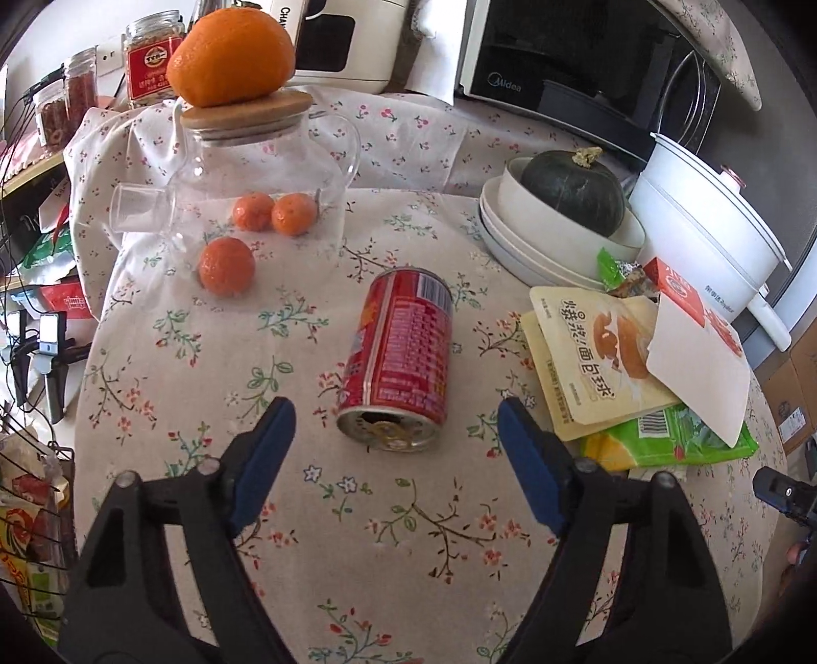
### Which side of the yellow snack pouch would you tap to send it away from the middle of the picture, left or right?
Left

### Rotating the picture 90 degrees counterclockwise, which would sit farther left, the green squash or the yellow snack pouch?
The green squash

